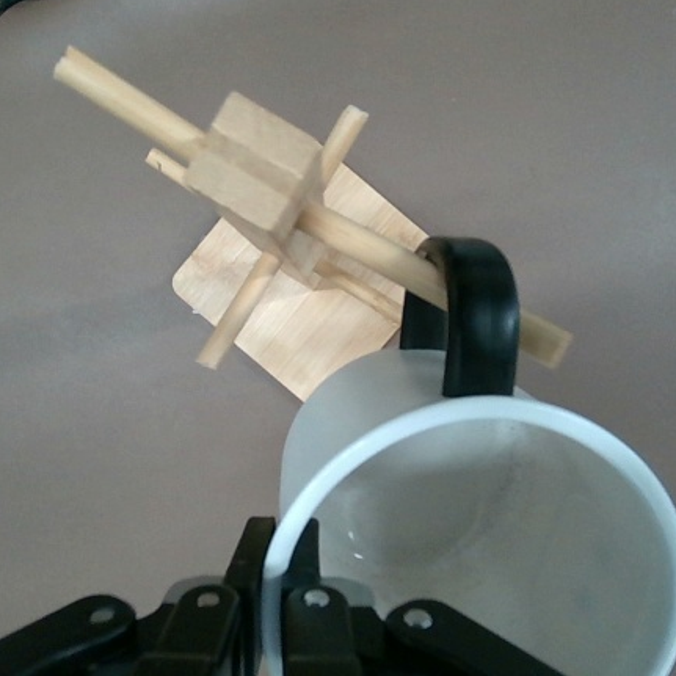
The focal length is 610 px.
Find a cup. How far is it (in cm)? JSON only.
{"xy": [463, 493], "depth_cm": 20.8}
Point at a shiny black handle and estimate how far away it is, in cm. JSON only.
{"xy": [477, 330], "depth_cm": 12.6}
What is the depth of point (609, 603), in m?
0.155
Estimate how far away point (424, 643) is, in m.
0.103
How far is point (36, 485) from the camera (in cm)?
48.8
